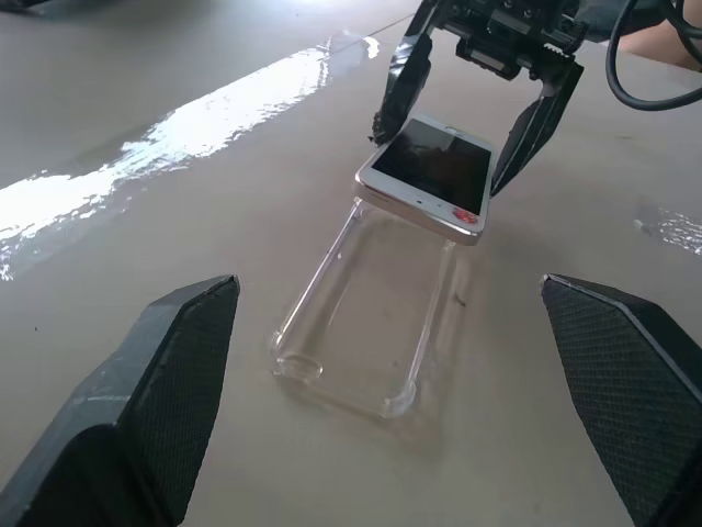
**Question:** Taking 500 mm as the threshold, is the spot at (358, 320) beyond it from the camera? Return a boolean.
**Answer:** false

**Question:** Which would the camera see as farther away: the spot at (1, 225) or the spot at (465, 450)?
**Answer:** the spot at (1, 225)

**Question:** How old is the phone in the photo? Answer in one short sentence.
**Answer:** The photo can't show how old the phone is.

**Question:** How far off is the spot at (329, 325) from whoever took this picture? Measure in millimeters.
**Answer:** 184 mm

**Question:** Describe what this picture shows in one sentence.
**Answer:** A black robotic gripper holds a white smartphone at the open end of a clear phone case on a shiny grayish surface, with two dark gripper fingers in the foreground.

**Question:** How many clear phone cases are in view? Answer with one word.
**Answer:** One

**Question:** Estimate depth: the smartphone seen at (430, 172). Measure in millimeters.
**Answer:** 202 mm

